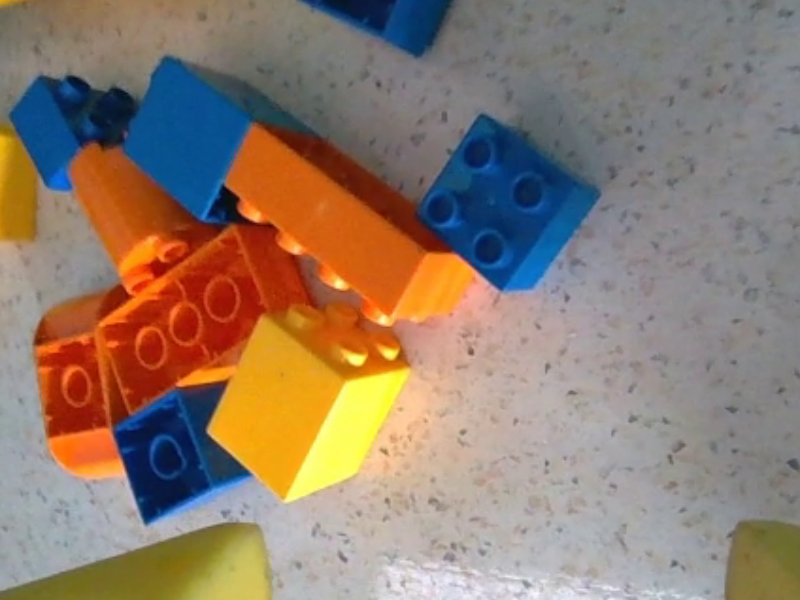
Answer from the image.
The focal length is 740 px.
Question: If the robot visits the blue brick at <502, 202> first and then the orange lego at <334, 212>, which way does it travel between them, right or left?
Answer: Left

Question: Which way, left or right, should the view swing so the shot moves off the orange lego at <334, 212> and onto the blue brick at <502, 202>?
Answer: Right

